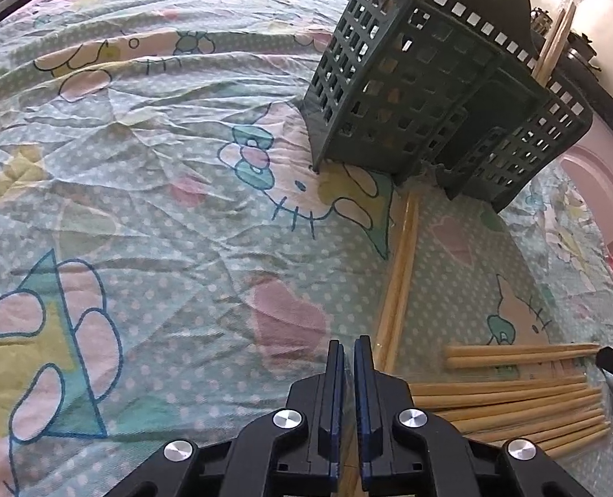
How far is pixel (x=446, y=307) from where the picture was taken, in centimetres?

The distance from the camera to pixel (x=446, y=307) is 16.7 centimetres.

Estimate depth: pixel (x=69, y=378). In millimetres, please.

Relative to the camera, pixel (x=69, y=378) sits at a depth of 87 millimetres.

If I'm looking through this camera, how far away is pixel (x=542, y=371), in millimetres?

Looking through the camera, pixel (x=542, y=371) is about 167 millimetres away.

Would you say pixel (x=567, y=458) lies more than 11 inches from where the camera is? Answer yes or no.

no

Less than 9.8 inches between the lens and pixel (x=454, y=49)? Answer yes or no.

yes

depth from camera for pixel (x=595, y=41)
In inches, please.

Pixel (x=595, y=41) sits 31.5 inches from the camera.

